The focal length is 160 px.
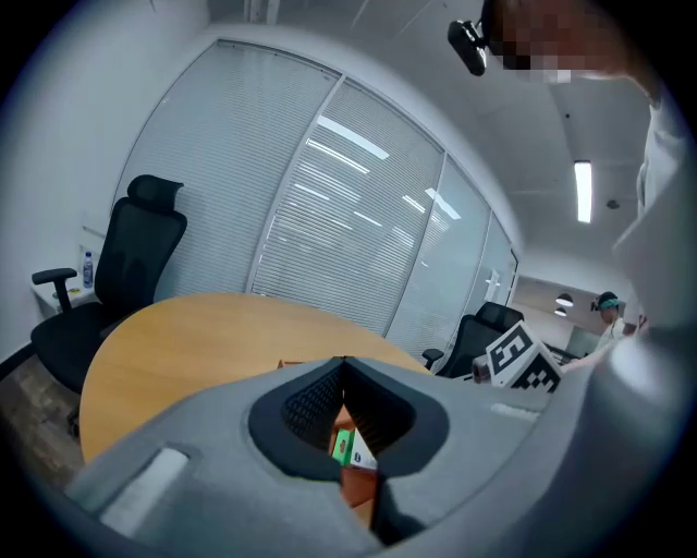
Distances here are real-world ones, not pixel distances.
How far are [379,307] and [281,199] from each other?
100.9 centimetres

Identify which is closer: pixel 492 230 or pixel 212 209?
pixel 212 209

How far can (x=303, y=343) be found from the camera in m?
0.516

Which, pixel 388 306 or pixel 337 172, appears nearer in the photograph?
pixel 337 172

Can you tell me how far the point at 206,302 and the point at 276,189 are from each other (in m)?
0.694

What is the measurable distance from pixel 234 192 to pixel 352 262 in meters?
0.829

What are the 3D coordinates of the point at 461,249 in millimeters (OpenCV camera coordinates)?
(1202, -289, 1519)

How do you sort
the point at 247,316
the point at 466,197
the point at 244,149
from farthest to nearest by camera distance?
the point at 466,197 → the point at 244,149 → the point at 247,316

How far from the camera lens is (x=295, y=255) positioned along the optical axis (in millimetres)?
947

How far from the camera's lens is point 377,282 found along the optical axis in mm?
1197

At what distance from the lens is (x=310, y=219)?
3.078 feet

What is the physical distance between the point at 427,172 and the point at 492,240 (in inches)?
58.94

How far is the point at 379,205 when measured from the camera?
1.084 m

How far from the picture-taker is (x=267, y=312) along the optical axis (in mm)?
640

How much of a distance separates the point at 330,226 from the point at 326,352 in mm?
739

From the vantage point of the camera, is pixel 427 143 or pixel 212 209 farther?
pixel 427 143

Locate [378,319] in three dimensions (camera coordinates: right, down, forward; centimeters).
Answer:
(25.0, 34.8, 127.3)

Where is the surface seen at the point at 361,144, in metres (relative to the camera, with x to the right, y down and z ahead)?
(0.095, -0.903, 0.945)

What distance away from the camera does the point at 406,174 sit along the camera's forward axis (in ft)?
3.670

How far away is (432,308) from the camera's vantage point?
4.935ft

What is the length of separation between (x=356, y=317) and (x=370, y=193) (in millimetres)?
888

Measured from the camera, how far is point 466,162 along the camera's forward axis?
4.464 ft

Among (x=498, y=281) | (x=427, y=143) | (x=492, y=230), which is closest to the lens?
(x=427, y=143)
